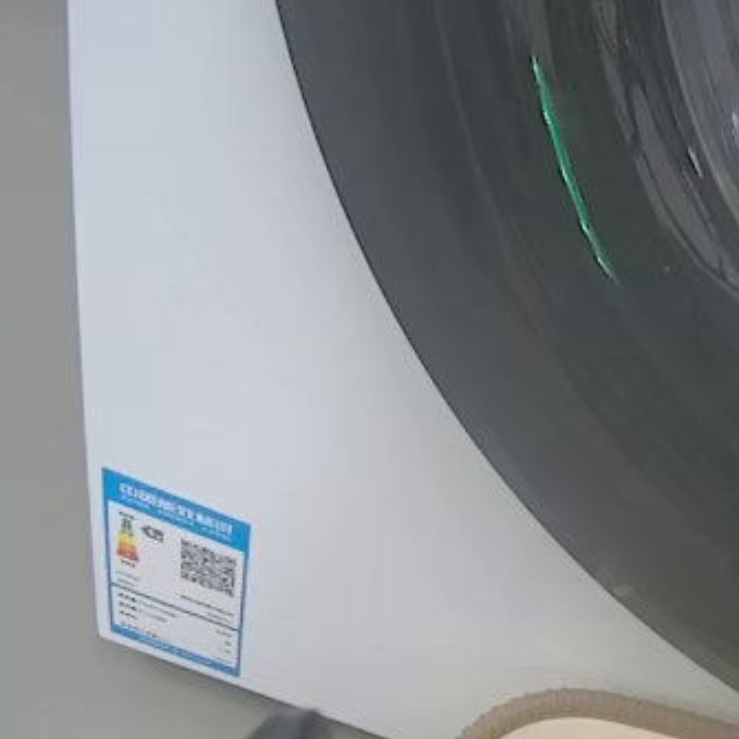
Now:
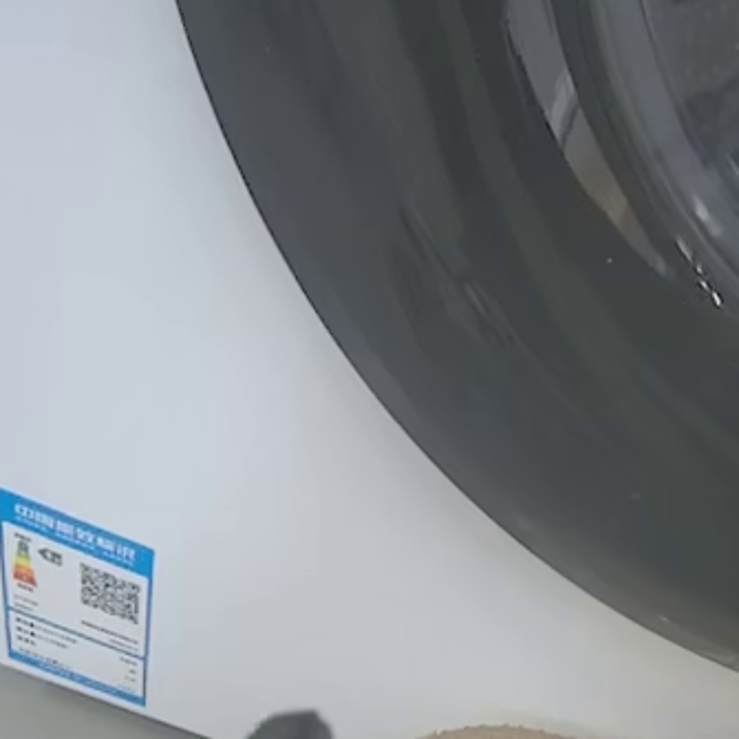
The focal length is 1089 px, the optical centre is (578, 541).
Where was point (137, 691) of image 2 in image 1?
[232, 662]
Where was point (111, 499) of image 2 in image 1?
[209, 479]
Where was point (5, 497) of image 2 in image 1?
[111, 477]
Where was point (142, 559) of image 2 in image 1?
[239, 534]
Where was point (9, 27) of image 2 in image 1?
[120, 33]
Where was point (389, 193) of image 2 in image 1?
[479, 179]
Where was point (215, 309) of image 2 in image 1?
[310, 295]
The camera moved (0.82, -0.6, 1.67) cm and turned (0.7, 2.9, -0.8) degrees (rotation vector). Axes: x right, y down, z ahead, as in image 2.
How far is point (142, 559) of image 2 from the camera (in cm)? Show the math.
Same point in image 1: (239, 534)
Lens distortion: small
Corrected for the turn = (239, 534) rotated by (-0.7, -2.9, 0.8) degrees = (178, 542)
Parallax in x = 178 − 142 = 36 px
Pixels from centre = 178 − 578 = -400 px
Depth = (focal length × move right − pixels from centre × move ahead) ÷ parallax = (1089 × 0.82 − (-400) × 1.67) ÷ 36 = (892.98 − (-668)) ÷ 36 = 1560.98 ÷ 36 = 43.4 cm
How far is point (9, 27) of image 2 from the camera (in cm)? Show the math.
Same point in image 1: (120, 33)
Lens distortion: too large to triangulate
Estimated depth ≈ 29.4 cm
